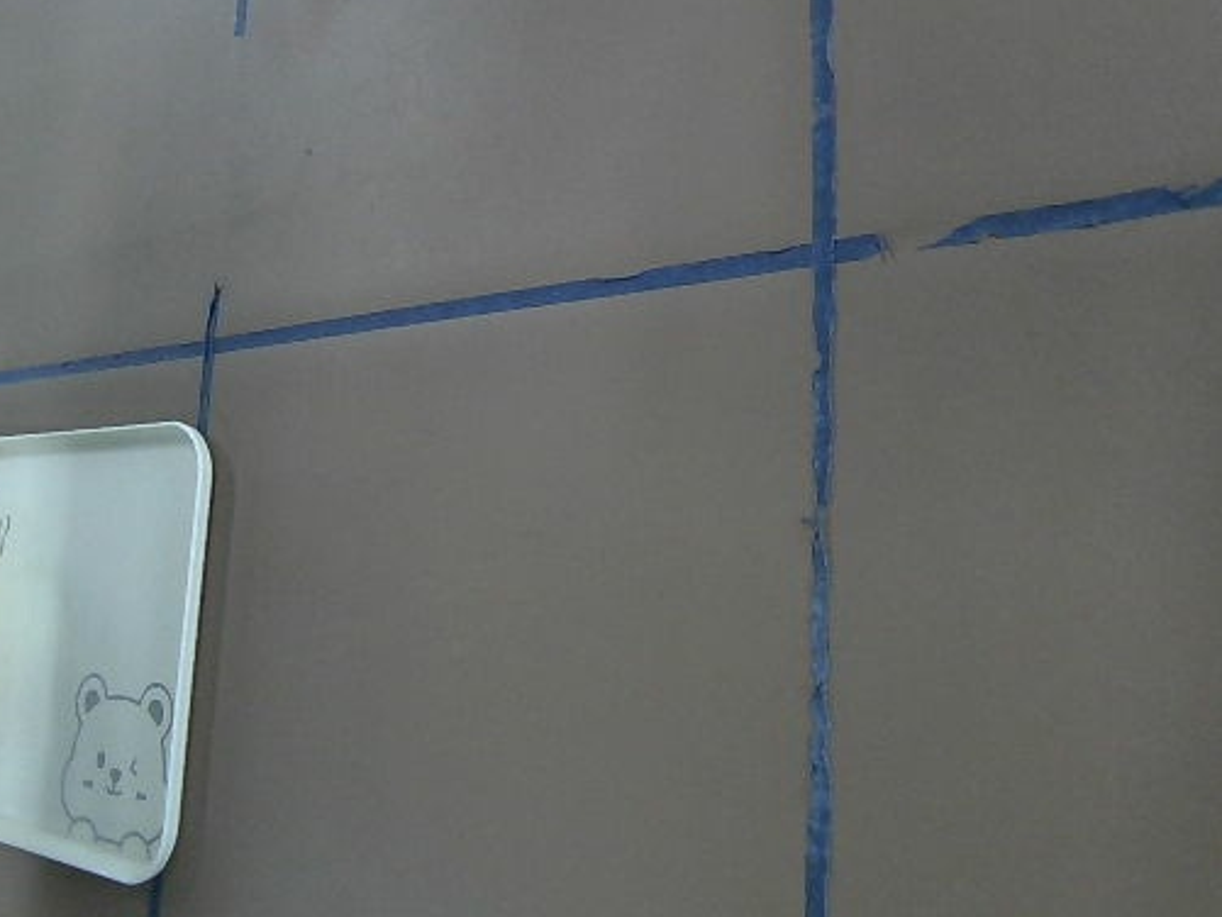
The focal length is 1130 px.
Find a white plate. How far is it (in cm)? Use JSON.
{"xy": [54, 762], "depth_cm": 71.7}
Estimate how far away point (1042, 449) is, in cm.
39.6
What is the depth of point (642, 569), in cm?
48.5
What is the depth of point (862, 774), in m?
0.415
